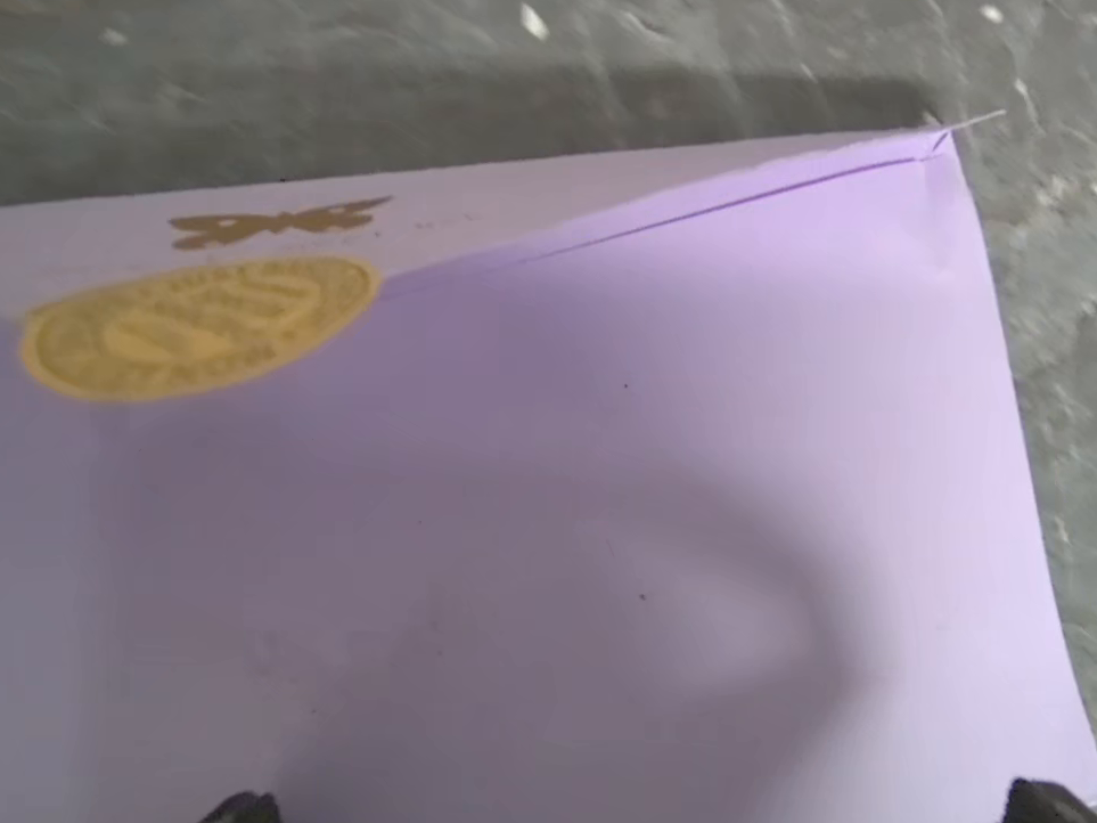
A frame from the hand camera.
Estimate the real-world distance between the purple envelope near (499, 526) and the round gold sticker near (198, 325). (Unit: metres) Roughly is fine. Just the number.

0.05

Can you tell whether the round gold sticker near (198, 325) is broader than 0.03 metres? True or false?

false

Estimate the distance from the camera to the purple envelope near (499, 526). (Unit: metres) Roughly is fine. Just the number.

0.11

